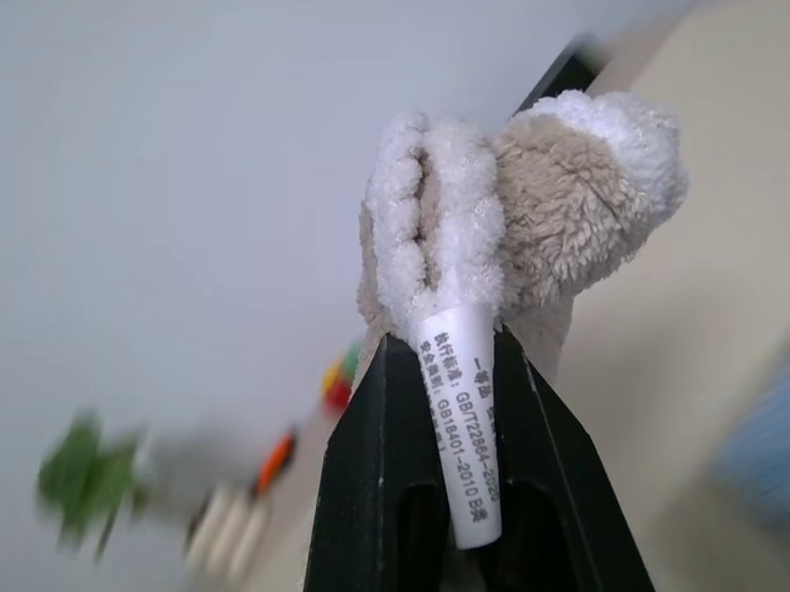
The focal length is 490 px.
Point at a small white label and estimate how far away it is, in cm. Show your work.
Pixel: (457, 338)
Edges: (454, 308), (463, 548)
Size in the image = sqrt((463 - 454)^2 + (548 - 308)^2) = 240 px
Physical size ≈ 3.2 cm
Depth = focal length * physical size / size in the image = 490 * 3.2 / 240 = 6.5 cm
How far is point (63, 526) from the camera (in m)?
0.546
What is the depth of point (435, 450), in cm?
6.1
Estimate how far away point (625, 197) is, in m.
0.094
